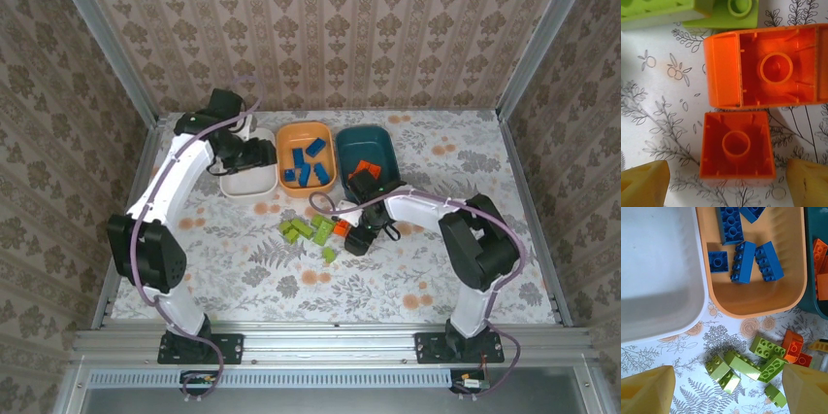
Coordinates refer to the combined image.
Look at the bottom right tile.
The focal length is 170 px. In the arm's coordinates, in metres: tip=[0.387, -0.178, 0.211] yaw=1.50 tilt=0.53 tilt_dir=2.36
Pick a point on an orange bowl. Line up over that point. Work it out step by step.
Orange bowl: at (758, 300)
Where the gripper would land: (685, 326)
Gap right in the image ~ 0.131 m
Gap up in the image ~ 0.040 m
Image right, in the arm's axes = (cos(yaw), sin(yaw)) = (cos(1.50), sin(1.50)) = (0.071, 0.997)
Image up, in the arm's axes = (-sin(yaw), cos(yaw)) = (-0.997, 0.071)
Move = gap right * image right + gap up * image up = 0.131 * (0.071, 0.997) + 0.040 * (-0.997, 0.071) = (-0.031, 0.133) m
New position = tip + move = (0.387, -0.178) + (-0.031, 0.133) = (0.356, -0.045) m
Distance to move = sqrt((-0.031)**2 + 0.133**2) = 0.137 m
Lined up before the move (within 0.02 m)? 0.137 >= 0.02, so no
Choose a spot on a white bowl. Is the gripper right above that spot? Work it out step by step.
White bowl: at (638, 271)
Where the gripper would land: (685, 326)
Gap right in the image ~ -0.066 m
Gap up in the image ~ 0.085 m
Image right, in the arm's axes = (cos(yaw), sin(yaw)) = (cos(1.50), sin(1.50)) = (0.071, 0.997)
Image up, in the arm's axes = (-sin(yaw), cos(yaw)) = (-0.997, 0.071)
Move = gap right * image right + gap up * image up = -0.066 * (0.071, 0.997) + 0.085 * (-0.997, 0.071) = (-0.089, -0.060) m
New position = tip + move = (0.387, -0.178) + (-0.089, -0.060) = (0.298, -0.238) m
Distance to move = sqrt((-0.089)**2 + (-0.060)**2) = 0.107 m
Lined up (within 0.02 m)? 0.107 >= 0.02, so no
